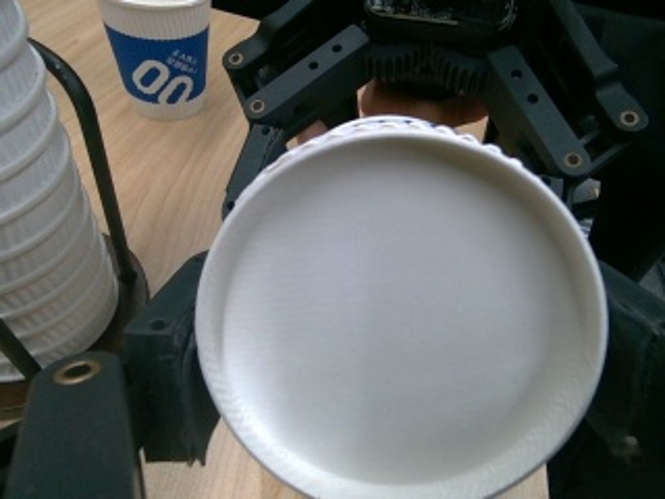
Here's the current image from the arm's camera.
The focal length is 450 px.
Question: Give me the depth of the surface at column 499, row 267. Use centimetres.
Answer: about 6.8 cm

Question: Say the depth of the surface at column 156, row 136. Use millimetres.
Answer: about 343 mm

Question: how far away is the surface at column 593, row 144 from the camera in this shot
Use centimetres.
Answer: about 13.4 cm

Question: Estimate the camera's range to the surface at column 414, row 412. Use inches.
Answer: about 2.8 in

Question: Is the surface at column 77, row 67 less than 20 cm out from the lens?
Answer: no

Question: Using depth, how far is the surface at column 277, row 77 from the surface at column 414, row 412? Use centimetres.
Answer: about 11.4 cm

